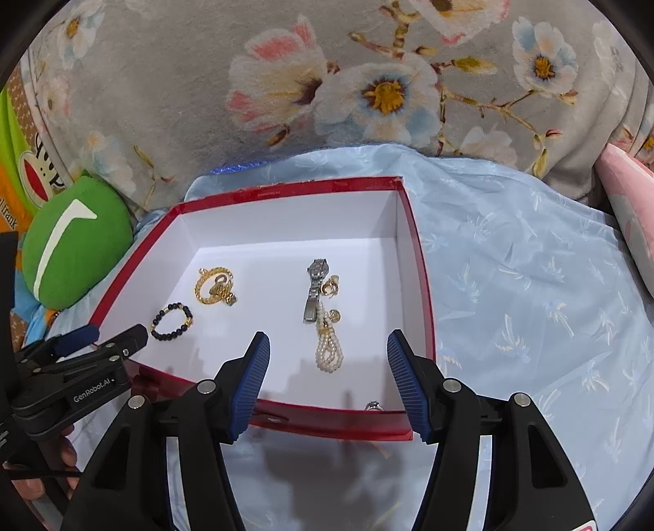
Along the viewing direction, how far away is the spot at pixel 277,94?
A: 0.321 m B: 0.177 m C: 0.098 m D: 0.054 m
A: 0.321 m
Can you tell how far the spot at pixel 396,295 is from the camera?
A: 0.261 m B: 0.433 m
A: 0.261 m
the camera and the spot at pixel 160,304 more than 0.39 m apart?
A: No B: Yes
A: No
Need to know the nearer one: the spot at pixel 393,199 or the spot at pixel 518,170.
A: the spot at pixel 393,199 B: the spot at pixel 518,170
A: the spot at pixel 393,199
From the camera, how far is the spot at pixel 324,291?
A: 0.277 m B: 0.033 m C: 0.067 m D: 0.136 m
A: 0.277 m
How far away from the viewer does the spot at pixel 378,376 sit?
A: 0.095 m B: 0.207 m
B: 0.207 m
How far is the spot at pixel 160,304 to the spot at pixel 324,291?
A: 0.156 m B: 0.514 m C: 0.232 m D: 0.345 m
C: 0.232 m
